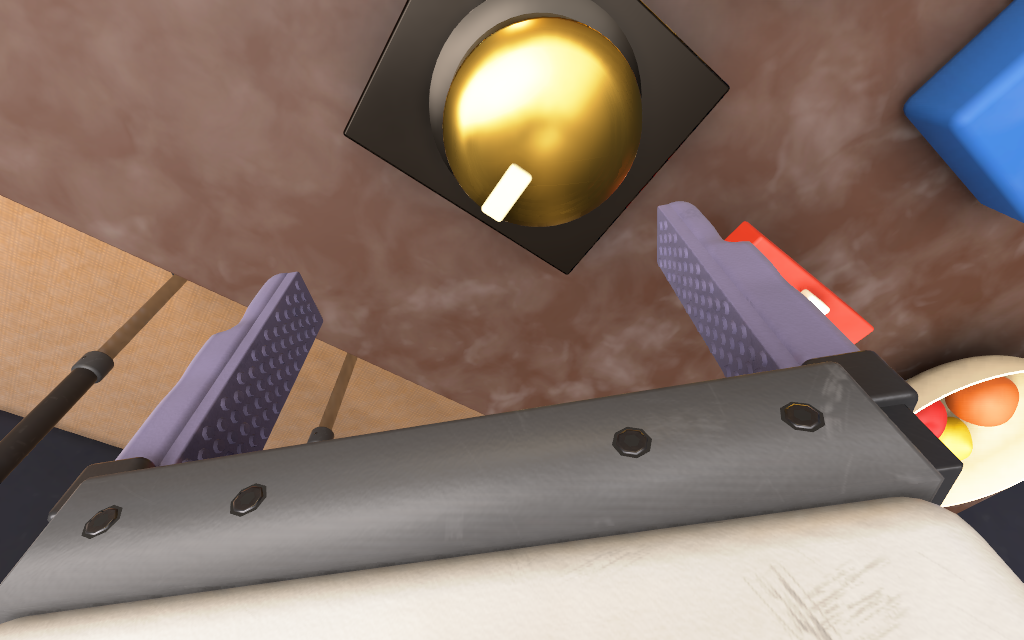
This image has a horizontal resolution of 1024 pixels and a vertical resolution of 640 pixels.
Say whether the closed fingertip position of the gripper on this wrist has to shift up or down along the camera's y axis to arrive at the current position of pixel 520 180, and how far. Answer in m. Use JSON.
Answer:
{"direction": "up", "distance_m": 0.047}

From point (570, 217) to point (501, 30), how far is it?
88mm

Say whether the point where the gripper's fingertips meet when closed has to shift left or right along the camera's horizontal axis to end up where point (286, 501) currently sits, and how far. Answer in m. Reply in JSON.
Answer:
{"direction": "left", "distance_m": 0.019}

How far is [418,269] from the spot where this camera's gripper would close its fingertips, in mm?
226

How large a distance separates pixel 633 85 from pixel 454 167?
87mm

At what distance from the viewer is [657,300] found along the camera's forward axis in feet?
1.290

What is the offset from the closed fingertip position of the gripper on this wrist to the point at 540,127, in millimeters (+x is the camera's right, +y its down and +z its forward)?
(23, -68, 59)

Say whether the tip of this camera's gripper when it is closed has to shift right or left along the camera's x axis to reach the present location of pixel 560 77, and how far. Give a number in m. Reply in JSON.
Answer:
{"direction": "right", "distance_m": 0.030}

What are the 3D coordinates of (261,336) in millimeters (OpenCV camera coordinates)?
(-65, 4, 124)

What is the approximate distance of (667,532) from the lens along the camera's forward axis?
5.0 centimetres

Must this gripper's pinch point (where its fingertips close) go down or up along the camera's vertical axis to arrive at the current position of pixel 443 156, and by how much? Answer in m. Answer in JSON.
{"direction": "up", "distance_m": 0.073}

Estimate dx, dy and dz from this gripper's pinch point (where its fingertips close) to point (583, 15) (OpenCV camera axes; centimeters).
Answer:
(4.4, -12.7, 7.5)

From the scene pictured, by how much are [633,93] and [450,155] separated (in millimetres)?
86

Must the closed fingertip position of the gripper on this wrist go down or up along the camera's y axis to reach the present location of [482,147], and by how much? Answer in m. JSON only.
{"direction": "up", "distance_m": 0.060}

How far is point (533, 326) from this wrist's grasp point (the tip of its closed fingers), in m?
0.254

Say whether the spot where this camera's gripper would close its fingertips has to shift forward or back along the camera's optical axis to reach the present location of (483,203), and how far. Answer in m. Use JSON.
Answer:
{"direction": "forward", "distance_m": 0.083}

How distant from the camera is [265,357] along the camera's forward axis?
0.124m

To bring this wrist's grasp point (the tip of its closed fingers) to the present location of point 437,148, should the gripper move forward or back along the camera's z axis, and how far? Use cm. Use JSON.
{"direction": "forward", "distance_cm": 11.0}

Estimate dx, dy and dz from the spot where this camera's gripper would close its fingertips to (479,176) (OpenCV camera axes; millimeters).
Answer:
(-5, -50, 70)

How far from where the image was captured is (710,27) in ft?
0.925
